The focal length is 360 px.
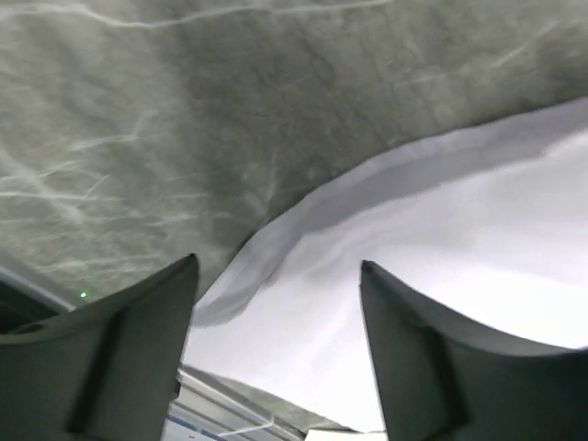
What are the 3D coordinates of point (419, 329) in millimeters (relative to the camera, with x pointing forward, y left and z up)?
(81, -29, -24)

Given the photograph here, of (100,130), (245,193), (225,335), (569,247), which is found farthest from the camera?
(225,335)

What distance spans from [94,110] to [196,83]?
3.9cm

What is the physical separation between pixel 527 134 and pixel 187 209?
0.14 meters

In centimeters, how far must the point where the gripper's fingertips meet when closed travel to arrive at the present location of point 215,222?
3.7

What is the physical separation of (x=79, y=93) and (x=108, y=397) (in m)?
0.10

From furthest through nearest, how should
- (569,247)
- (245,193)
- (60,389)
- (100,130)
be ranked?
(569,247) → (245,193) → (100,130) → (60,389)

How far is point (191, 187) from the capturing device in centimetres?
15.1

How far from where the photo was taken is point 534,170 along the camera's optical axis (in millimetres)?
147

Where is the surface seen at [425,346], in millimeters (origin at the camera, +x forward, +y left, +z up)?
(78, -29, -27)

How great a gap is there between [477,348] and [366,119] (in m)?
0.09

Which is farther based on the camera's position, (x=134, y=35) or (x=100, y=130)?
(x=100, y=130)

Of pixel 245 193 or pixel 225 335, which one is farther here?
pixel 225 335

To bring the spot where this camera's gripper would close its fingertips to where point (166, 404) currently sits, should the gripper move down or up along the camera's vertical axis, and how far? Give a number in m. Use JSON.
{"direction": "down", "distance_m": 0.041}

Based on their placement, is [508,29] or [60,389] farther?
[508,29]

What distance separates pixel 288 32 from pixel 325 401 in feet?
0.96

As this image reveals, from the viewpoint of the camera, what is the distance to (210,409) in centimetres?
31.5

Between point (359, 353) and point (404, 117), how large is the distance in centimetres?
17.6

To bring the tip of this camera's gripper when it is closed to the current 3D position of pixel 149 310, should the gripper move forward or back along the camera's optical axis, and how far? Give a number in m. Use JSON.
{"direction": "back", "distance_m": 0.049}

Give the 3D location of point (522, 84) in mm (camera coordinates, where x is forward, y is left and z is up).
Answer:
(123, -80, 48)

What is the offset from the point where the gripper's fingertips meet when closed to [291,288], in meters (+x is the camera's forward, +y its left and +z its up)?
(0.049, -0.005, -0.018)

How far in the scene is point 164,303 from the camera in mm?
112

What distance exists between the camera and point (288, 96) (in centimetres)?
12.5

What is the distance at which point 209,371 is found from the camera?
0.825ft

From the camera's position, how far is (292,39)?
4.42 inches

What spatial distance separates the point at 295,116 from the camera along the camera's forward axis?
0.426ft

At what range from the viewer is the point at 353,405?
1.029ft
